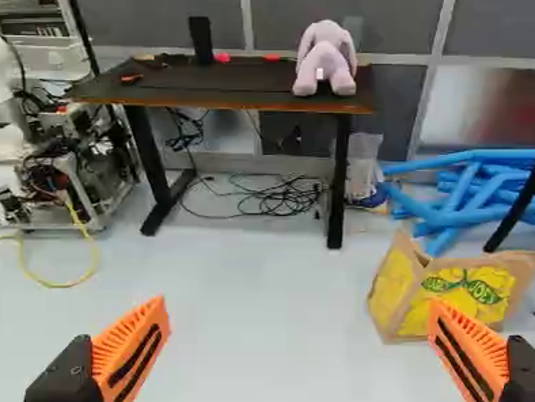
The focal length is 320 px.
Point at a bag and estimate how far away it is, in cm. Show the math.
Position in the image: (466, 288)
Edges: (372, 283), (517, 306)
Size in the image = √((517 − 372)² + (306 − 283)²) = 147 px
True size ≈ 47.8 cm
Depth = focal length × true size / size in the image = 320 × 47.8 / 147 = 104.1 cm
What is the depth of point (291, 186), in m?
1.845
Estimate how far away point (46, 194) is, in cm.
142.5
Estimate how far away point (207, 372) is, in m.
1.033
